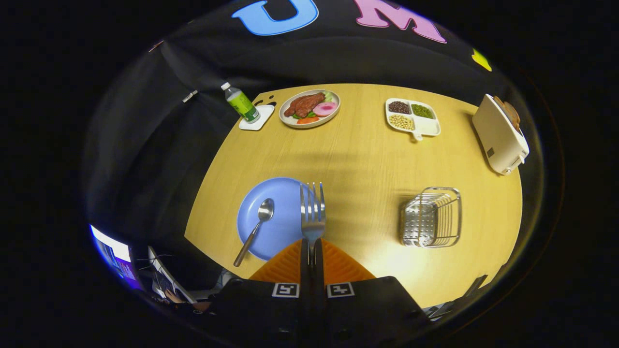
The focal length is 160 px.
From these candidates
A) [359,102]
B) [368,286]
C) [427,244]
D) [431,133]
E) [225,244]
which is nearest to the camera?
[368,286]

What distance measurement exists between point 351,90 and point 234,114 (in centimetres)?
73.7

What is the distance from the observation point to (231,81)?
60.6cm

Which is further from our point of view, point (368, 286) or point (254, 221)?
point (254, 221)

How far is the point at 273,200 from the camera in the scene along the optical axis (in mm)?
354

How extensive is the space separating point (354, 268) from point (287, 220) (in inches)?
9.92

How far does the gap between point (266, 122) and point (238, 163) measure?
20.3 cm

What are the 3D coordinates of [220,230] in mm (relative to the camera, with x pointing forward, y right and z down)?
(368, -258, 159)

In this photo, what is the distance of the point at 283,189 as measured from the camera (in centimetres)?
35.5

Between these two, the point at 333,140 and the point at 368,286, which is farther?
the point at 333,140

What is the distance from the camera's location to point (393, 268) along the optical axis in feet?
0.705

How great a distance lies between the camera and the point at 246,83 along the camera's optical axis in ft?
2.032

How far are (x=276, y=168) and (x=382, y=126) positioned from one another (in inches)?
12.15

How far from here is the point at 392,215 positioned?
0.264m

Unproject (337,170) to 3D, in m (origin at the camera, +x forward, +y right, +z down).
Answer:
(0.351, 0.056, -0.026)

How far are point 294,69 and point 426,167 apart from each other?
65.8 cm

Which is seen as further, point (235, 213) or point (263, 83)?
point (263, 83)

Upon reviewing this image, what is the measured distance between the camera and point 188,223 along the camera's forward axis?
0.419 m

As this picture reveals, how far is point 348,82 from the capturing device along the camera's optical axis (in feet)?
1.769

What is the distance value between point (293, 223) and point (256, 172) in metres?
0.201

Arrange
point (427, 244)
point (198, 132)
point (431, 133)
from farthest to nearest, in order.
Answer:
point (198, 132) → point (431, 133) → point (427, 244)

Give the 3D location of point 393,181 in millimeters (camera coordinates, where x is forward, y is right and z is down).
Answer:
(294, 164, 2)

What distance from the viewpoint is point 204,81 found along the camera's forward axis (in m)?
0.552
